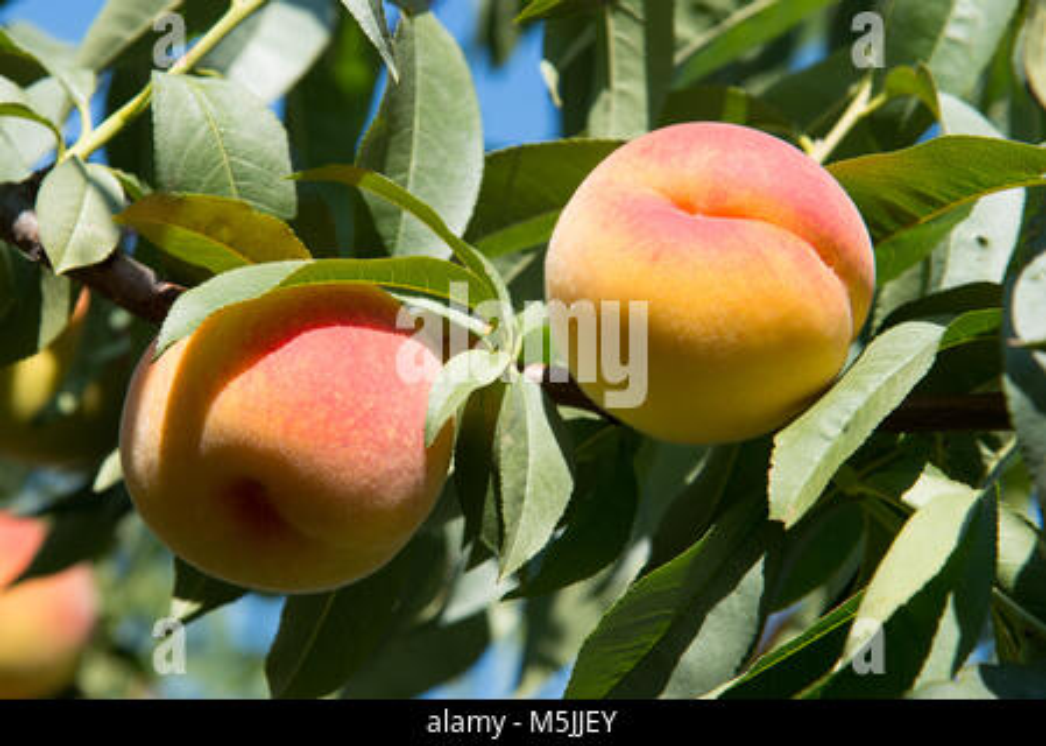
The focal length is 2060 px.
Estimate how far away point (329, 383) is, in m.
0.475
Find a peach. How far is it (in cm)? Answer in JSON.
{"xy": [716, 276], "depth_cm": 44.8}
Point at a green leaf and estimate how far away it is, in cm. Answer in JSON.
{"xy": [308, 273], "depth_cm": 45.9}
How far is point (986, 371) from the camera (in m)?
0.502
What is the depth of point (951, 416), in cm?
47.1
